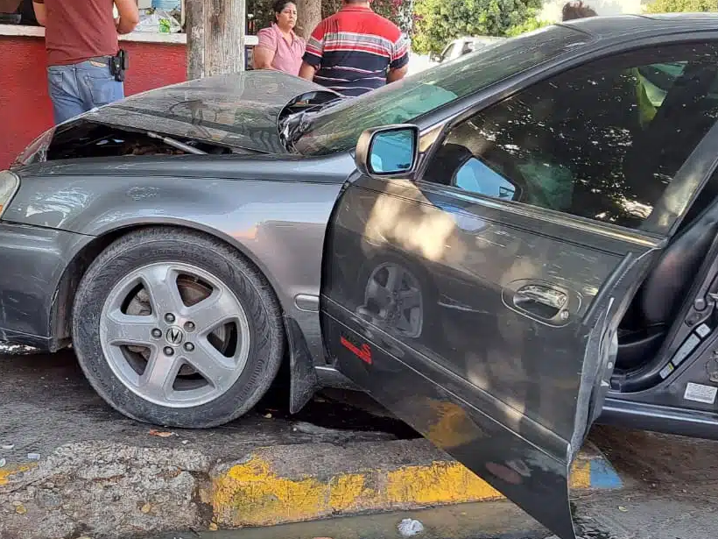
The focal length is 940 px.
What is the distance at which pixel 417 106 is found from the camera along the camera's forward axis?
3.49 m

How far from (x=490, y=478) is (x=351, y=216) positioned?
3.41ft

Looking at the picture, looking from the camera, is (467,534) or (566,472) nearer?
(566,472)

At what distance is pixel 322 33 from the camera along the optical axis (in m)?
7.18

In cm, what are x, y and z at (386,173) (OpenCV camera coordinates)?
(8, -30, 307)

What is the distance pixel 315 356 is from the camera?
133 inches

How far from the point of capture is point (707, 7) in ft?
132

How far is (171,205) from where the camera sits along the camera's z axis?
3.39 metres

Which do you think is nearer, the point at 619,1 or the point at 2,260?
the point at 2,260

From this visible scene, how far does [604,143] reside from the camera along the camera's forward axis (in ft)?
10.1

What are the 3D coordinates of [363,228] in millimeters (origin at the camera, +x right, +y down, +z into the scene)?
(12, -134, 3148)

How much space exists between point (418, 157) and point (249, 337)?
901 millimetres

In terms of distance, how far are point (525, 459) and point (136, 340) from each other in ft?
5.32

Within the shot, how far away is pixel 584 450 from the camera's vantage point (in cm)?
386

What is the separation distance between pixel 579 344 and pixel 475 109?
112 centimetres

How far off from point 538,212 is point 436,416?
2.17 feet

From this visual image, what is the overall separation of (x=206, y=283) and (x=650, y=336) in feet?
5.15

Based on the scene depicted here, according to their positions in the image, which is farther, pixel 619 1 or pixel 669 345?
pixel 619 1

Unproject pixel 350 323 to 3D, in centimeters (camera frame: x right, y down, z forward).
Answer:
(-3, 18, 317)

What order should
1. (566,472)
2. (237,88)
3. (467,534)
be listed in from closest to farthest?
(566,472), (467,534), (237,88)

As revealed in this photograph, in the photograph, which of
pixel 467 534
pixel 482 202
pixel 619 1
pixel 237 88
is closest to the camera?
pixel 482 202

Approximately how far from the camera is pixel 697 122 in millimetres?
3204

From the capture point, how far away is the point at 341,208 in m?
3.27
